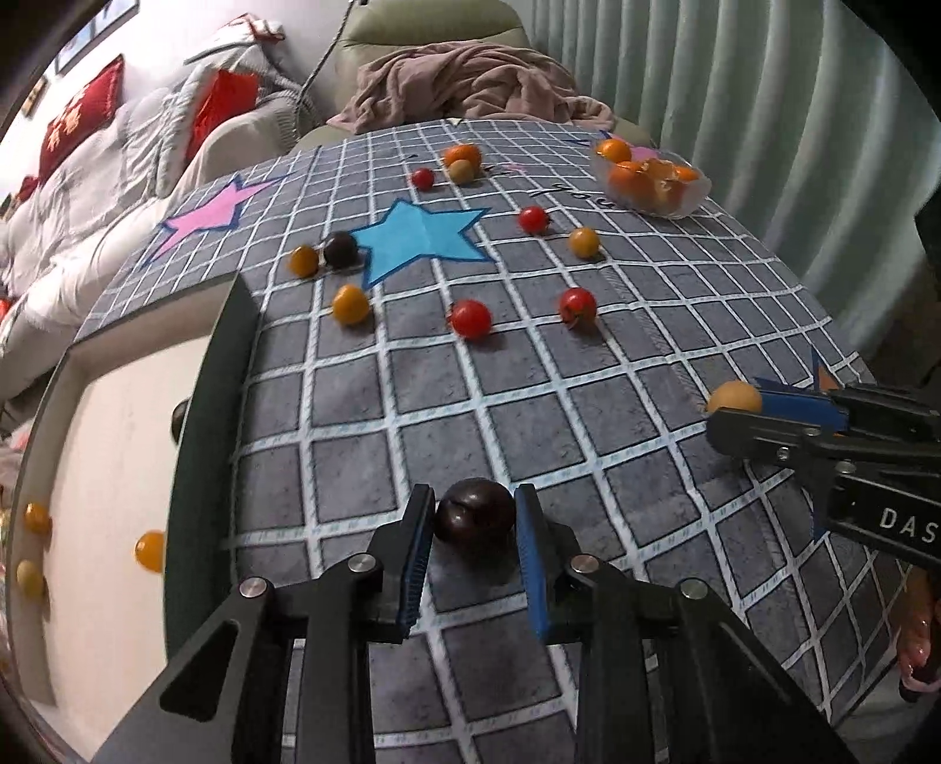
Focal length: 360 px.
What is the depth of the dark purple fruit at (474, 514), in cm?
11.6
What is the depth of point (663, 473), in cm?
14.0
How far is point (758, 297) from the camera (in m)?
0.219
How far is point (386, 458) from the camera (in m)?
0.145
